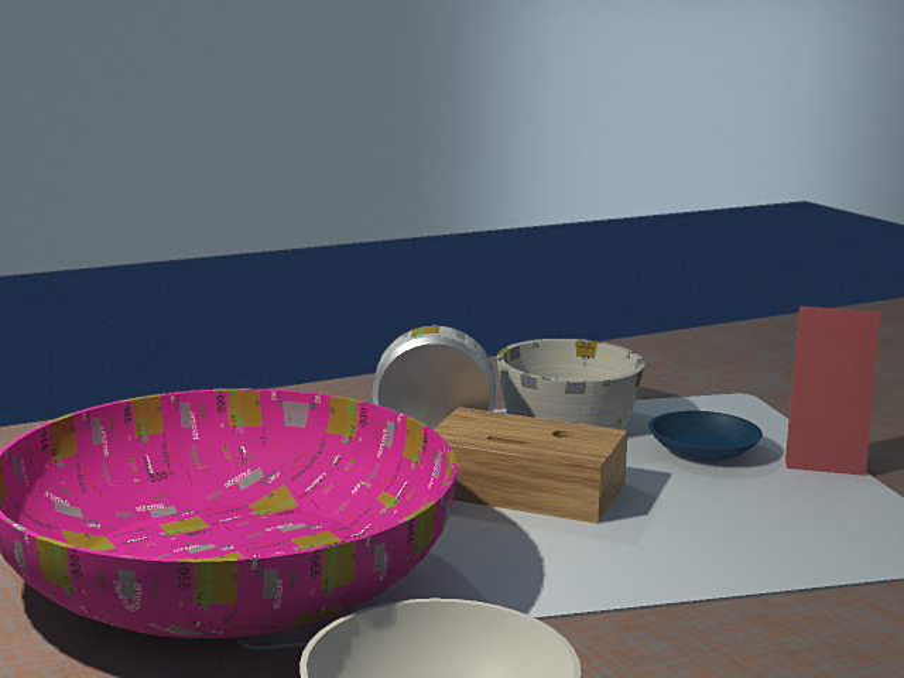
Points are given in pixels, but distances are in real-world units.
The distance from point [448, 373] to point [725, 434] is 21.1 centimetres.
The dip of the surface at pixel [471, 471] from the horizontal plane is 90 degrees.
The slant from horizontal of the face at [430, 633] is 56 degrees.
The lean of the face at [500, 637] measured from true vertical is 32 degrees.
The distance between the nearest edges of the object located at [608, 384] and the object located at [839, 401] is 10.7 centimetres.
